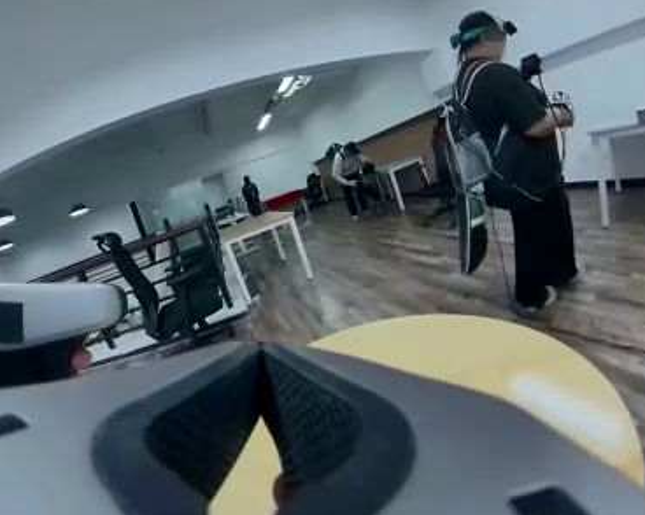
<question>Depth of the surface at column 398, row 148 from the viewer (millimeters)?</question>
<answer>Depth: 5018mm.</answer>
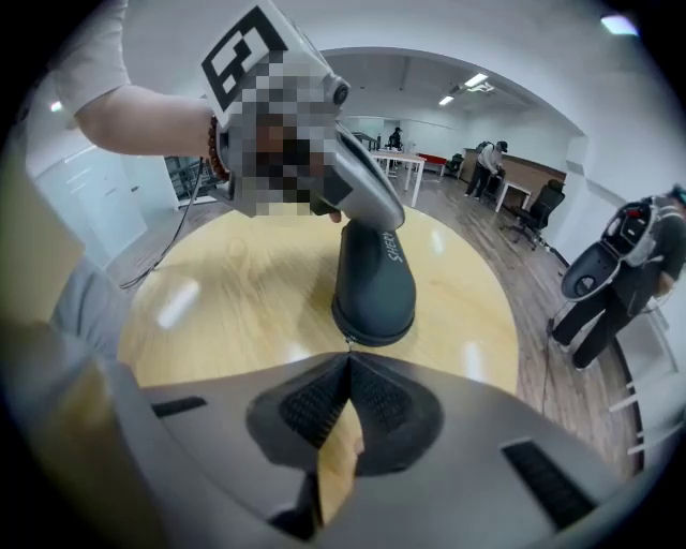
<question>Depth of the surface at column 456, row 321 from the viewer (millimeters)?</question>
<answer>Depth: 156mm.</answer>
